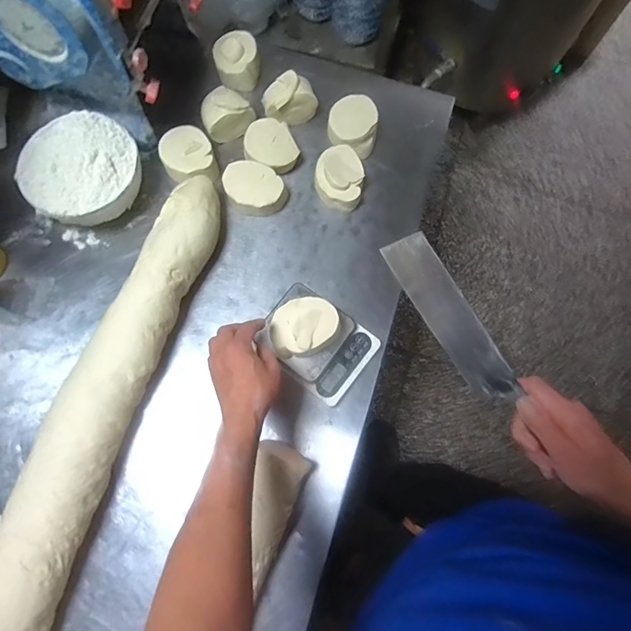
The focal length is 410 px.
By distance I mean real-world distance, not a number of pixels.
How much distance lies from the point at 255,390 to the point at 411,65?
6.334 feet

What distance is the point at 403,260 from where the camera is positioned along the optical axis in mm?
459

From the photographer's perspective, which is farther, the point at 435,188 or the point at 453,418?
the point at 435,188

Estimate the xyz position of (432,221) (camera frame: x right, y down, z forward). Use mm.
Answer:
(481, -387, 1697)

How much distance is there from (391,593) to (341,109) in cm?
74.9

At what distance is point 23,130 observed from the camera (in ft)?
2.763

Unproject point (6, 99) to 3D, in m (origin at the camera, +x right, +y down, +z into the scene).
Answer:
(-0.592, -0.414, 0.793)

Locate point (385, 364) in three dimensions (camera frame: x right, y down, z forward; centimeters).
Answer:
(26.2, 18.4, 153.9)

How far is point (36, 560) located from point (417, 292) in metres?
0.577

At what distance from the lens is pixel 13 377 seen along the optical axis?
0.669 m

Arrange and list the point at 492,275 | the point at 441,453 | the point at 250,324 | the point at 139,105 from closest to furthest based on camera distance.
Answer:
the point at 250,324 < the point at 139,105 < the point at 441,453 < the point at 492,275

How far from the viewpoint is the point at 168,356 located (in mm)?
674

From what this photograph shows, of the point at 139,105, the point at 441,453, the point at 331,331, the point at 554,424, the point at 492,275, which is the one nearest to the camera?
the point at 554,424

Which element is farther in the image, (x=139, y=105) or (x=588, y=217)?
(x=588, y=217)

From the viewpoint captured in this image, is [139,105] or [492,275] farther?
[492,275]

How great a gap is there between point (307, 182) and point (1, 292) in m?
0.567

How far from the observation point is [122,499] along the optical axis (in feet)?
2.016

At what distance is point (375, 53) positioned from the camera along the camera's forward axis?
1697 mm

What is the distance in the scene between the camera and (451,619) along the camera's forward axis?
0.315m

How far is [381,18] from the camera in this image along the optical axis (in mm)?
1570

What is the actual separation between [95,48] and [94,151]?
15.7 cm

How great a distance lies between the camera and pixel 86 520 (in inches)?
22.49

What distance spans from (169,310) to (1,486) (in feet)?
1.190
